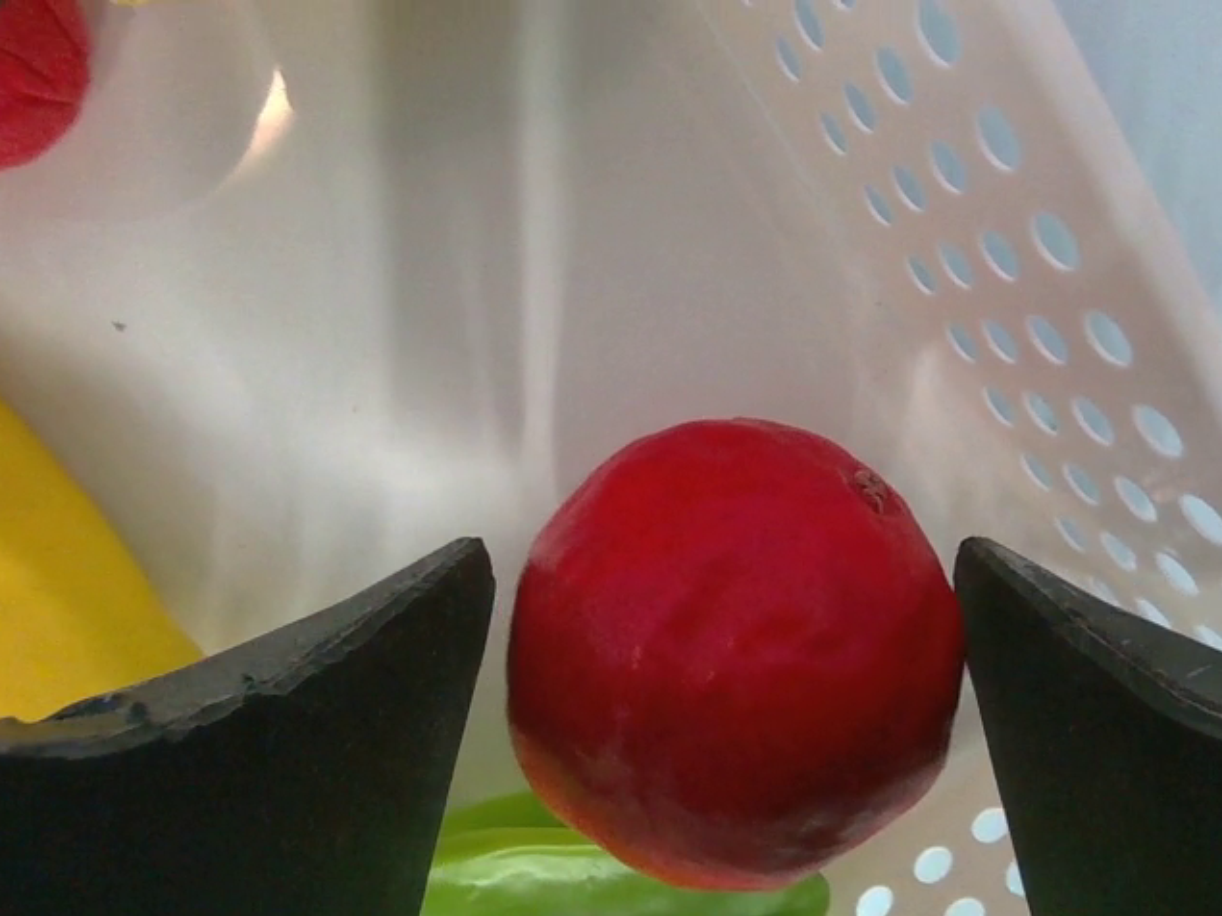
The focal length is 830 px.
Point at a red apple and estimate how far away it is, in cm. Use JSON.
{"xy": [738, 643], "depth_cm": 10.7}
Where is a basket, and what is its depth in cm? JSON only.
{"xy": [782, 210], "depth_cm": 16.9}
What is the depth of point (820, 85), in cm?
14.4
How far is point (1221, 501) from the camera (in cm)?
11.1
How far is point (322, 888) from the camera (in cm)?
8.8
